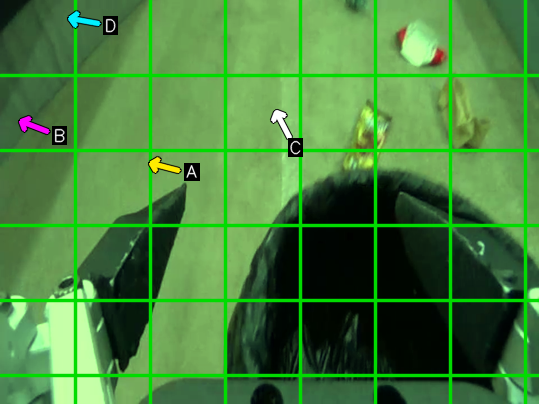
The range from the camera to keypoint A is fifty-nine centimetres.
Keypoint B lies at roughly fifty-eight centimetres from the camera.
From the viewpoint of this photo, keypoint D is sixty-four centimetres away.
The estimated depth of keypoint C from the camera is seventy centimetres.
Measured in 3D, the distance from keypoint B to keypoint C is fifty-six centimetres.
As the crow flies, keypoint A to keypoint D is thirty-five centimetres.
